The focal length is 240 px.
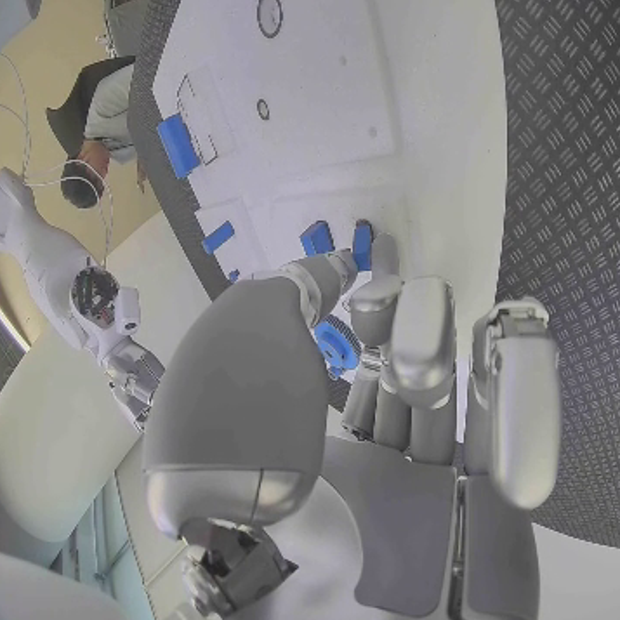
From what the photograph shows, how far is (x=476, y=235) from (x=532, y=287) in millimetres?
41

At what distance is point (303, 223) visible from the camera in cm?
17.8

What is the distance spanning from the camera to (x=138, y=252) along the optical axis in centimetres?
124.5

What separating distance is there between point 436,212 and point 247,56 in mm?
147

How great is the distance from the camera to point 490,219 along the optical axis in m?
0.088

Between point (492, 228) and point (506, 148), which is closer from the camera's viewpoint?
point (506, 148)

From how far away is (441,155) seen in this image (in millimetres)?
88

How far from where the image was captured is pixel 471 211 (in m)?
0.092

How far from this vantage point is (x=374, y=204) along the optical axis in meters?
0.125

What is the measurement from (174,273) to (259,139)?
1509 mm

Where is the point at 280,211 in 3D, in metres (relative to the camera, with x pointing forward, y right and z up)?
(0.192, -0.026, 0.067)

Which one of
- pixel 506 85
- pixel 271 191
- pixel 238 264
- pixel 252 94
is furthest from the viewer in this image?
pixel 238 264

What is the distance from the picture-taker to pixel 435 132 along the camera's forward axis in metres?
0.084

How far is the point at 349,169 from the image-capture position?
0.124m

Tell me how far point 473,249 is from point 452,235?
1.3 cm

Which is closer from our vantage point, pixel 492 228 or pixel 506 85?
pixel 506 85

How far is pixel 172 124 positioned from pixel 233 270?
0.583ft

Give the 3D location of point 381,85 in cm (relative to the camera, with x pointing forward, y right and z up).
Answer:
(8.6, 3.1, 8.2)

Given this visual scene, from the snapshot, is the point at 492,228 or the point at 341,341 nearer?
the point at 492,228

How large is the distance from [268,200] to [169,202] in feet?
1.458

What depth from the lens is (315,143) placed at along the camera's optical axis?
0.420ft

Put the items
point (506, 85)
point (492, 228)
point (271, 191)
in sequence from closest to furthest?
point (506, 85) → point (492, 228) → point (271, 191)

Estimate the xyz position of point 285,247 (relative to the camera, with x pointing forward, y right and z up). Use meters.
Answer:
(0.220, -0.023, 0.047)
